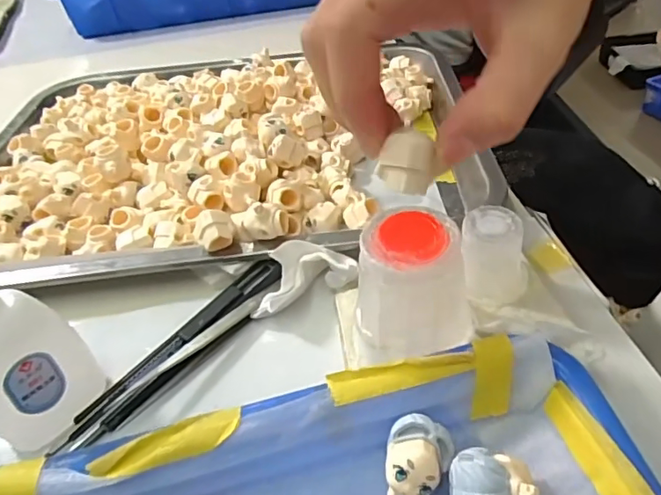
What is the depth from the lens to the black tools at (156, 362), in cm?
24.8
